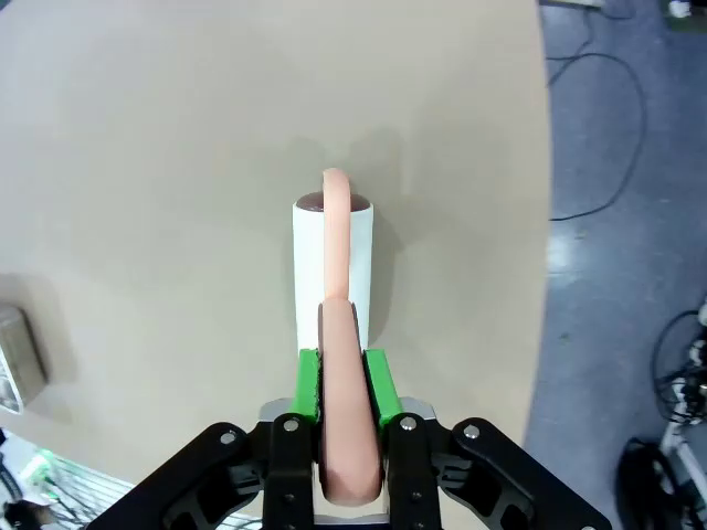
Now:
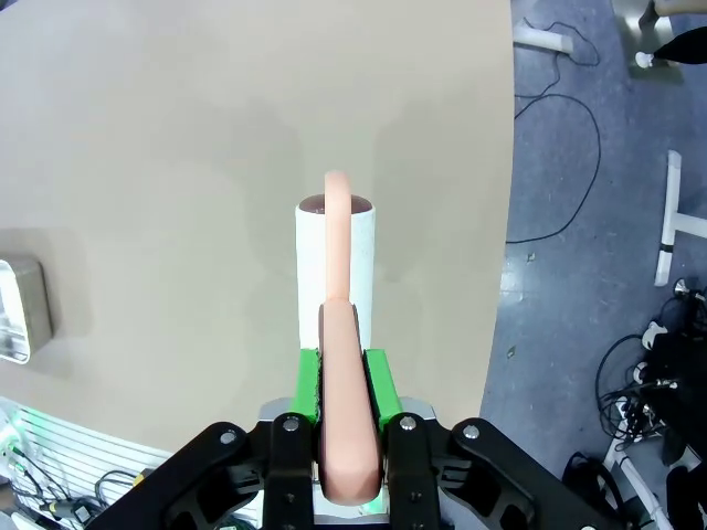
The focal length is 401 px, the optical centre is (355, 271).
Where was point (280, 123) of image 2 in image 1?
[235, 129]
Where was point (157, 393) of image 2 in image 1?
[155, 443]
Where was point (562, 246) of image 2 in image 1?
[612, 220]
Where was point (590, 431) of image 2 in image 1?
[646, 415]
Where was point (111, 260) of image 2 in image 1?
[83, 306]
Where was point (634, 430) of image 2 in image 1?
[692, 412]
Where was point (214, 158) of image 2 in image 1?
[166, 183]
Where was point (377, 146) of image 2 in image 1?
[364, 145]
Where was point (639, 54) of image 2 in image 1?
[673, 3]
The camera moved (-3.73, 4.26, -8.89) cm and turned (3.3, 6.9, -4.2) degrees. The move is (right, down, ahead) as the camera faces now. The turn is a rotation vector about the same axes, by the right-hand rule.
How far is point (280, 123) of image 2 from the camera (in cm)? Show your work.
In image 1: (235, 129)
Lens distortion: too large to triangulate
Depth ≈ 33.3 cm
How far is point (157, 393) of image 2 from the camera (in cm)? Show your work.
In image 1: (155, 443)
Lens distortion: too large to triangulate
Depth ≈ 40.6 cm
